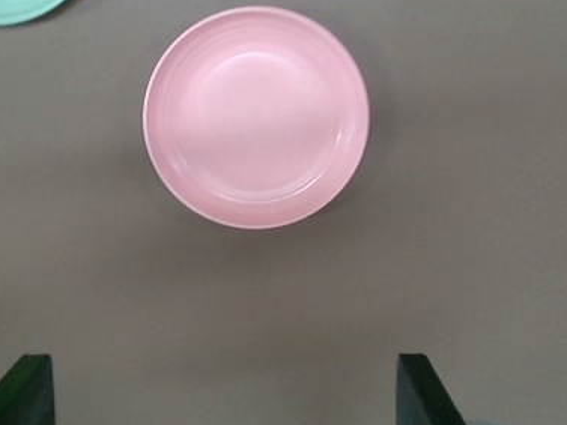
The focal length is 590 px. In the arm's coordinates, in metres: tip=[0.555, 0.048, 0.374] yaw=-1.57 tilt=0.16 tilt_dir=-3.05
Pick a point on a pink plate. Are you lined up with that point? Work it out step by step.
Pink plate: at (256, 104)
Spot straight below the gripper: (245, 114)
Offset right in the picture: about 0.010 m
Offset up in the picture: about 0.009 m
Picture right, in the arm's axes = (cos(yaw), sin(yaw)) = (cos(-1.57), sin(-1.57)) = (0.001, -1.000)
Picture up, in the arm's axes = (-sin(yaw), cos(yaw)) = (1.000, 0.001)
Move = offset right * picture right + offset up * picture up = 0.010 * (0.001, -1.000) + 0.009 * (1.000, 0.001) = (0.009, -0.010) m
Goal = tip + move = (0.555, 0.048) + (0.009, -0.010) = (0.564, 0.038) m
Distance to move = sqrt(0.009^2 + (-0.010)^2) = 0.013 m
Lined up (within 0.02 m)? 0.013 < 0.02, so yes
